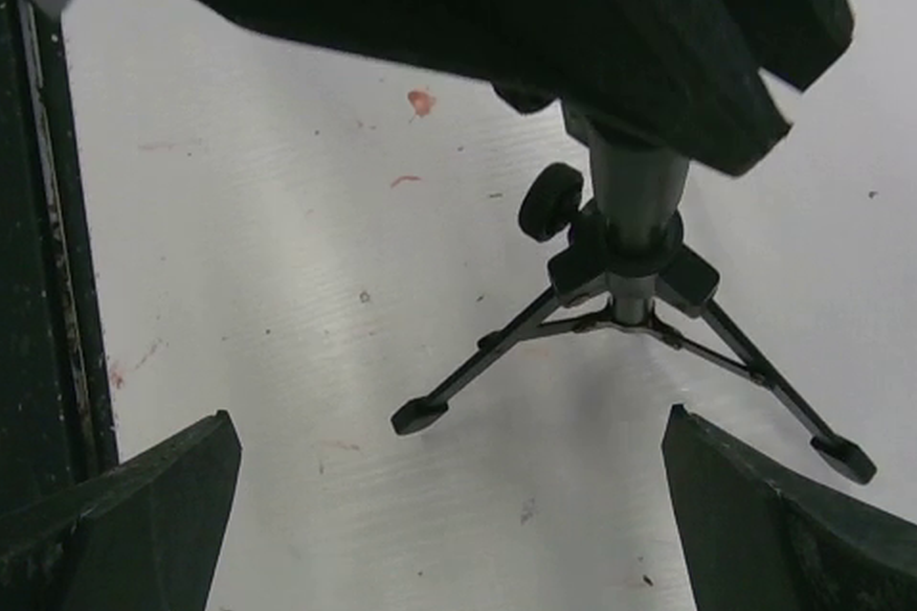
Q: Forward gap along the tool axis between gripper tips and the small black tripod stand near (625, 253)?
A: Roughly 2.0 inches
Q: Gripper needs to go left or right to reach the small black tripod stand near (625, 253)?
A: Right
